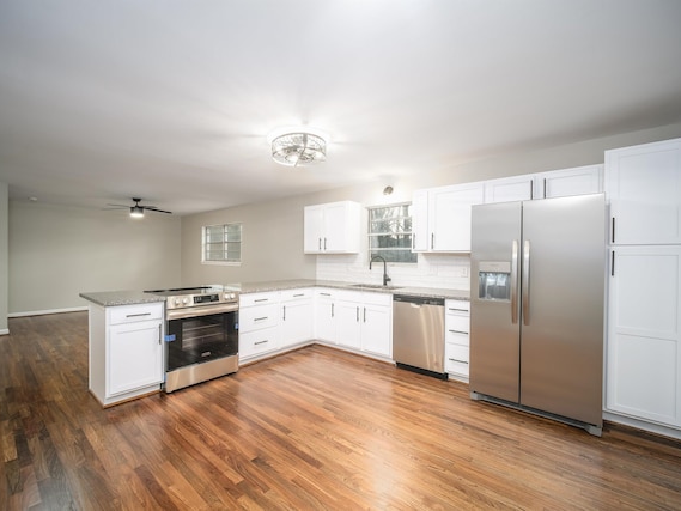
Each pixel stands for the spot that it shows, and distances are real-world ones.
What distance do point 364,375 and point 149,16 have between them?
3.45 meters

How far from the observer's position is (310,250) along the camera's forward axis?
5.04m

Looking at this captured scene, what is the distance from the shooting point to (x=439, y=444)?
2214 millimetres

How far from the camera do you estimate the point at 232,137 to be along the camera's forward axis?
2.95 m

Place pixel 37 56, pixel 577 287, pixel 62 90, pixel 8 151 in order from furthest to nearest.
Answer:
1. pixel 8 151
2. pixel 577 287
3. pixel 62 90
4. pixel 37 56

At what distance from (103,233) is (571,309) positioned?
925 cm

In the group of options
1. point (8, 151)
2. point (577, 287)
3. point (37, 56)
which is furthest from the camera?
point (8, 151)

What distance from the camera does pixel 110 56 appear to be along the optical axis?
5.77ft

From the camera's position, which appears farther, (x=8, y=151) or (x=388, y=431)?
(x=8, y=151)

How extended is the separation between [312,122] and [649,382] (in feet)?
11.0

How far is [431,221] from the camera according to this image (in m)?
3.75

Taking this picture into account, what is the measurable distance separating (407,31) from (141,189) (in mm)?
5264

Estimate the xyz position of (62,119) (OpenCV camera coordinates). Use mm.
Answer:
(-2339, -1148, 2535)

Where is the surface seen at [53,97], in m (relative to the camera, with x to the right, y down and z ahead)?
(-2.09, -1.15, 2.19)

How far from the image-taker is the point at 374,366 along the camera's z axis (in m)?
3.78

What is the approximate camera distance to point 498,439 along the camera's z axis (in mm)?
2299

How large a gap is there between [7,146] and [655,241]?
19.8 ft

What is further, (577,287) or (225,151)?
(225,151)

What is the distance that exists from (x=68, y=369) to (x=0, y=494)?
2303 millimetres

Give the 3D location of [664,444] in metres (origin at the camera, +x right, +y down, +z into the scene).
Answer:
(2.35, 1.37, 2.29)

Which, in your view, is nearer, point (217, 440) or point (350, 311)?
point (217, 440)

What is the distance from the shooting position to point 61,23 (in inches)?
59.0

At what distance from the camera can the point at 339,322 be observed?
429 centimetres
